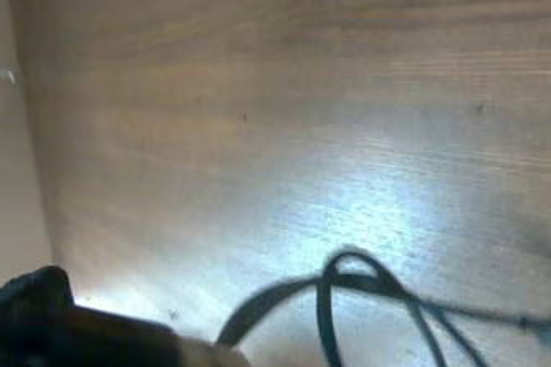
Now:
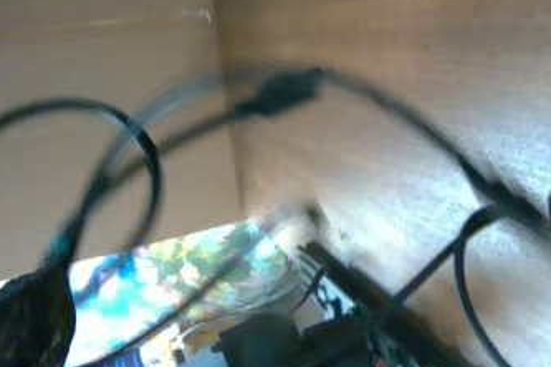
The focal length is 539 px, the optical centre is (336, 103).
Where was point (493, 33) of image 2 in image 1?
[309, 107]
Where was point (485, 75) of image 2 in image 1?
[304, 147]
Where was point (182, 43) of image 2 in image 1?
out of view
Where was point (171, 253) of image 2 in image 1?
out of view
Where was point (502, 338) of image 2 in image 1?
out of view
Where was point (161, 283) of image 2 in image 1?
out of view
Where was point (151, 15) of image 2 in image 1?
out of view
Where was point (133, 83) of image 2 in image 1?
out of view
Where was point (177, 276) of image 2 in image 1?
out of view
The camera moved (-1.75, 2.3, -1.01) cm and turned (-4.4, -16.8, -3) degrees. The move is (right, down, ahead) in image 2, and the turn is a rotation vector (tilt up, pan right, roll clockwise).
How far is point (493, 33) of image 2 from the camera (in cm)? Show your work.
In image 1: (309, 107)
Lens distortion: small
With the camera's turn undone = (309, 107) rotated by (4.4, 16.8, 3) degrees = (471, 68)
Parallax in y = 68 - 33 = 35 px
Pixels from centre = 68 - 103 = -35 px
Depth = (focal length · move down - pixels from centre · move ahead) / parallax = (539 · 2.3 - (-35) · (-1.01)) / 35 = (1239.7 - 35.35) / 35 = 1204.35 / 35 = 34.4 cm
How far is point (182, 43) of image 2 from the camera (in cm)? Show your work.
In image 1: out of view, so can't triangulate
Estimated depth ≈ 97.3 cm
